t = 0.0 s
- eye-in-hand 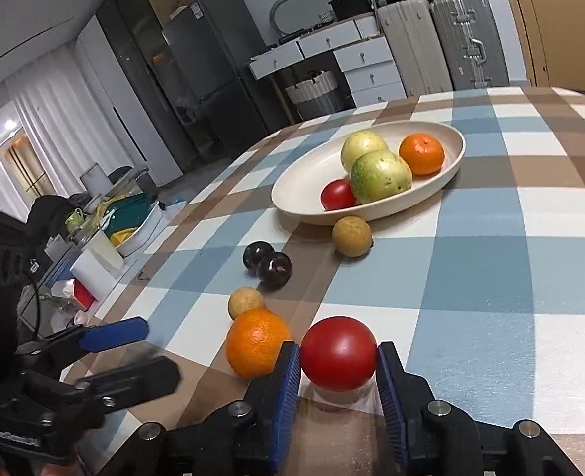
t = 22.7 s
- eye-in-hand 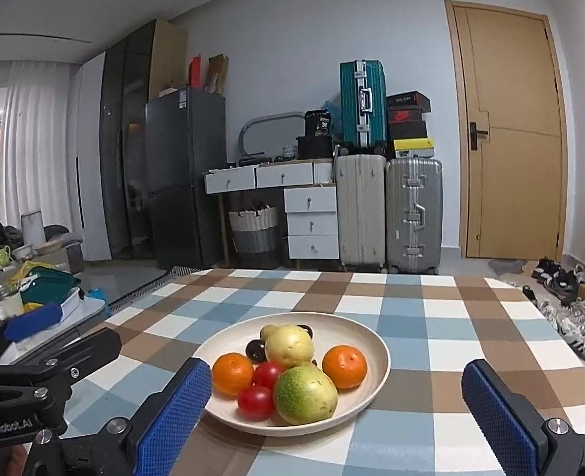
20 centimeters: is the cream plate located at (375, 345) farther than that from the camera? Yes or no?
Yes.
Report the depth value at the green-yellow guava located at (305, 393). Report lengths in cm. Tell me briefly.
It's about 19.4 centimeters away.
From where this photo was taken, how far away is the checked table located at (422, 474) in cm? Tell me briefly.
Maybe 14.5 centimeters.
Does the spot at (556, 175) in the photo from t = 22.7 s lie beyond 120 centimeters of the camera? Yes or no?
Yes.
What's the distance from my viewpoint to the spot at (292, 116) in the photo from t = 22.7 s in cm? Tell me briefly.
Estimated at 227.3 centimeters.
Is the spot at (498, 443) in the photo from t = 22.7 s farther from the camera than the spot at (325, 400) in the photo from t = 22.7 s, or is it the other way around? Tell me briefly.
the spot at (325, 400) in the photo from t = 22.7 s
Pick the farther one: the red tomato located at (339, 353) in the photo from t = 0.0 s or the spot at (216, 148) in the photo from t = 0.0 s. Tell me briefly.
The spot at (216, 148) in the photo from t = 0.0 s is more distant.
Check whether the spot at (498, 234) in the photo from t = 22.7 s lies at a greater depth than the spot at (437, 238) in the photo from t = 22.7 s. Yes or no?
Yes.
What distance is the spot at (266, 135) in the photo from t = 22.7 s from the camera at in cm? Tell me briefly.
I'd say 239.5 centimeters.
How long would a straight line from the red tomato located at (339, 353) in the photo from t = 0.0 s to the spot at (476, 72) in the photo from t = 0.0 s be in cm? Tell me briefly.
It's about 183.8 centimeters.
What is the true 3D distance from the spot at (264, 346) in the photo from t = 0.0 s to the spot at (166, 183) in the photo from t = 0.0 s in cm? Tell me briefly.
The distance is about 364.4 centimeters.
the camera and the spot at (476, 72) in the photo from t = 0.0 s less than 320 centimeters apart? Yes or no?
Yes.
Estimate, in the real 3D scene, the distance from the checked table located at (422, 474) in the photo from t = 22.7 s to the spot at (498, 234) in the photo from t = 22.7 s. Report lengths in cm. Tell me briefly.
About 236.4 centimeters, straight-line.
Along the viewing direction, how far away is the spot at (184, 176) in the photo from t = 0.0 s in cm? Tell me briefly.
Approximately 323.8 centimeters.
